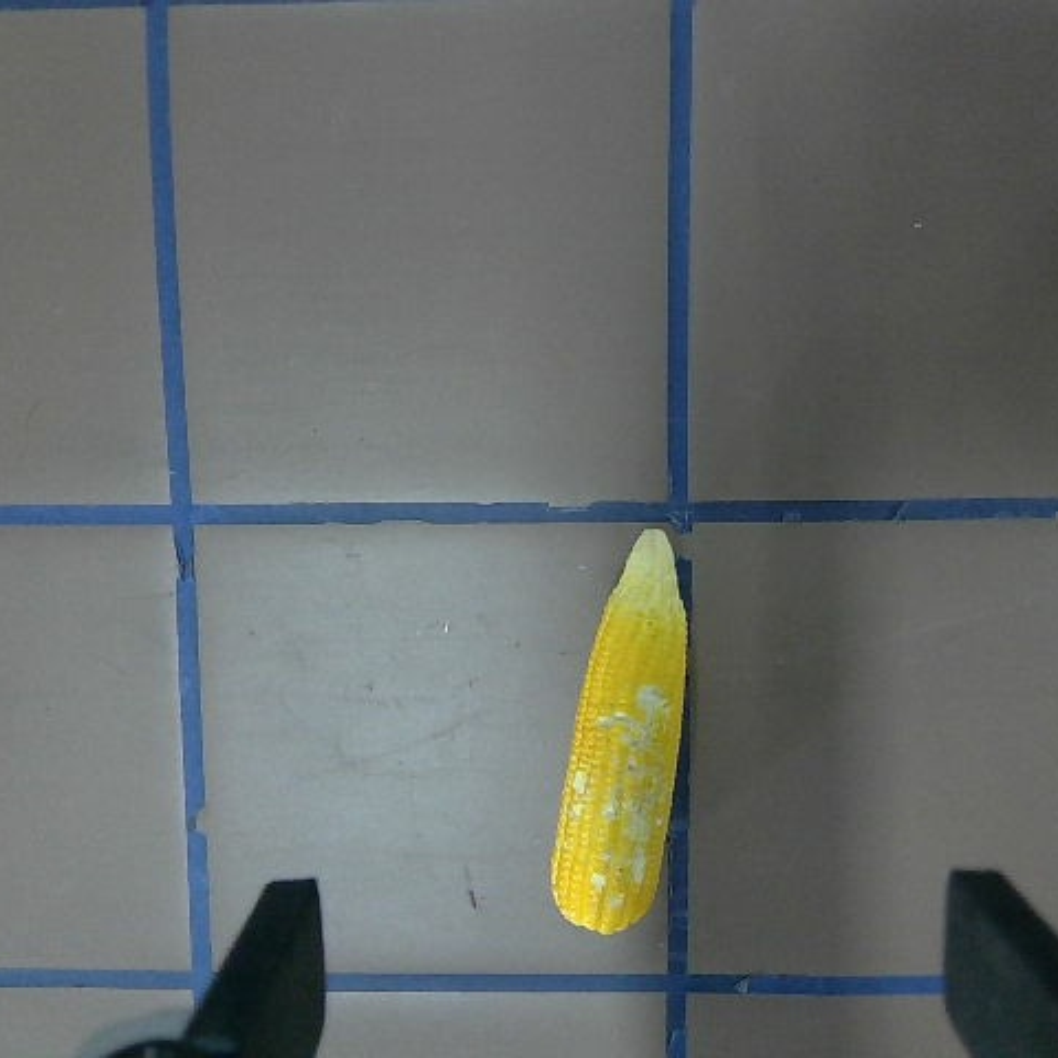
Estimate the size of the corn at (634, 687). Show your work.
Real size ≈ 18.4 cm
Endpoints: (595, 930), (660, 532)
Size in pixels = √((660 - 595)² + (930 - 532)²) = 403 px
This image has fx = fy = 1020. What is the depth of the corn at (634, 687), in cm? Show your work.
Depth = focal length × real size / size in pixels = 1020 × 18.4 / 403 = 46.6 cm
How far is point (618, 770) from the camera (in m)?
0.454
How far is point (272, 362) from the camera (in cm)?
48.5
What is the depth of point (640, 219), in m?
0.472
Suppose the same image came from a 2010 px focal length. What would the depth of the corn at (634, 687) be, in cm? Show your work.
Depth = focal length × real size / size in pixels = 2010 × 18.4 / 403 = 91.8 cm
